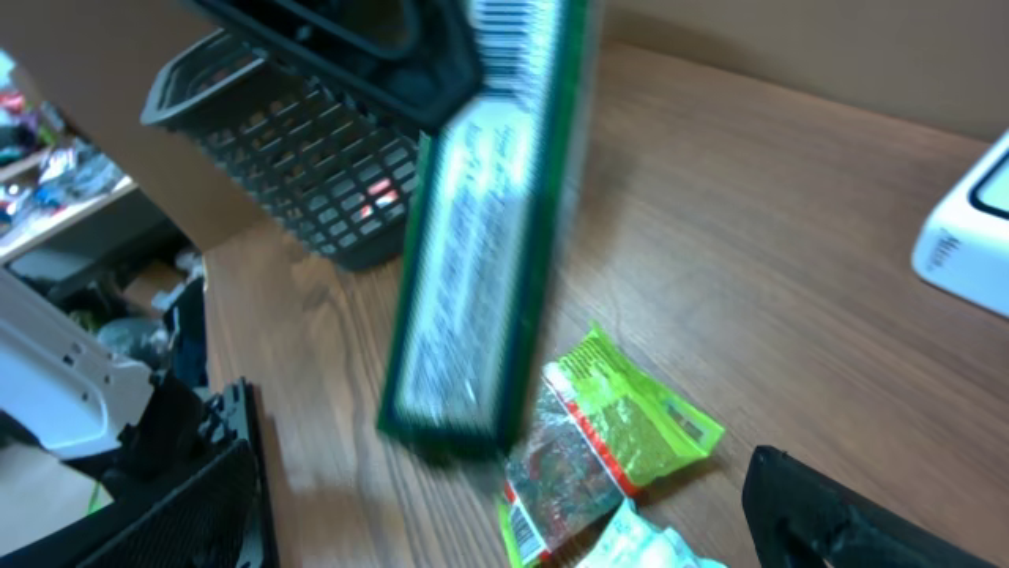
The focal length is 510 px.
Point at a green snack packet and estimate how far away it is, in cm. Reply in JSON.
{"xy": [618, 433], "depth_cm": 37.3}
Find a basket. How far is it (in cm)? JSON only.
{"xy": [317, 160], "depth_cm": 57.0}
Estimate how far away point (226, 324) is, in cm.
71.3
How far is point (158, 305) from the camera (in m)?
2.018
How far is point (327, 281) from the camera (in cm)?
69.1
